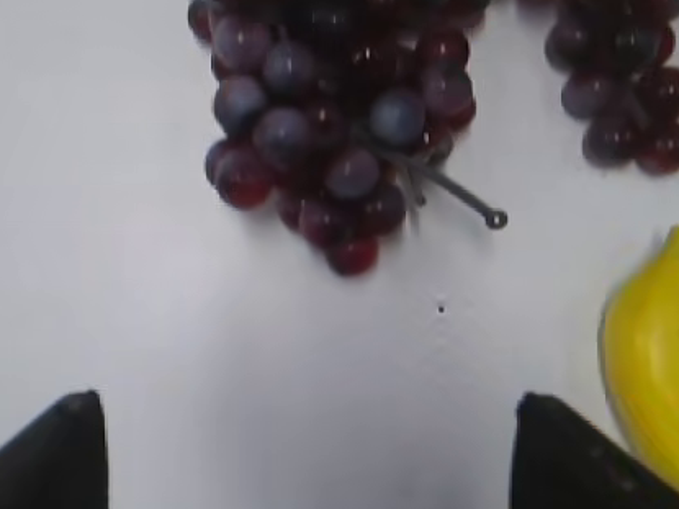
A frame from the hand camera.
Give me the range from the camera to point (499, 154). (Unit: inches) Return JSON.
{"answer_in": 11.8}
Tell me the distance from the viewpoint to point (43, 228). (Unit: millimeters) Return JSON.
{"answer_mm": 294}
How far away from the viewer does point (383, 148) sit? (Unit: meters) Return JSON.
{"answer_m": 0.264}
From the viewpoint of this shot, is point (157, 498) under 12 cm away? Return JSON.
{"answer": false}
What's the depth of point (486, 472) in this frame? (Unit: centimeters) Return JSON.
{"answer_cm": 29.7}
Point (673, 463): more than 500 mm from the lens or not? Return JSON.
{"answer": false}
